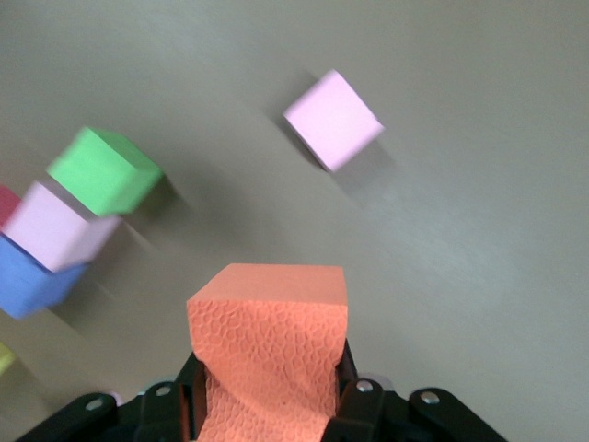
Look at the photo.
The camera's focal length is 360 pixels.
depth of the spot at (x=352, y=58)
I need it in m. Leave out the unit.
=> 0.362
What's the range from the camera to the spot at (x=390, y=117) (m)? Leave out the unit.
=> 0.366
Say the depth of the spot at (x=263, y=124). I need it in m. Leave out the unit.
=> 0.373
